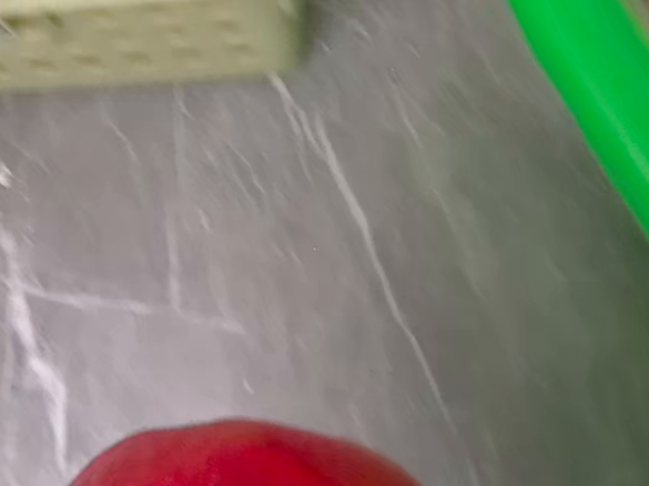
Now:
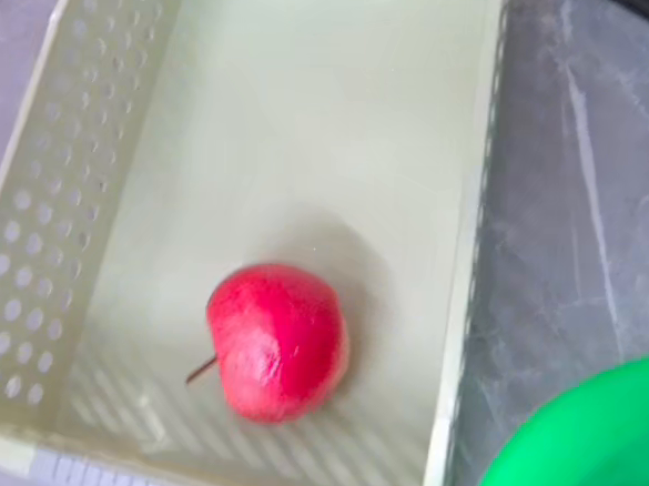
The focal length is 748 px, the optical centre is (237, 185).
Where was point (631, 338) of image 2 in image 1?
out of view
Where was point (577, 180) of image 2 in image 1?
out of view
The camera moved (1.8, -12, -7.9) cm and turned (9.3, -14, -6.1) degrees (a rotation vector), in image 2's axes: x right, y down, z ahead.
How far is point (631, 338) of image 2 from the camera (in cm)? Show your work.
In image 1: out of view, so can't triangulate
Depth by eye ≈ 28.8 cm
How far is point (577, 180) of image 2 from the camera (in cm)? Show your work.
In image 1: out of view, so can't triangulate
Depth by eye ≈ 31.9 cm
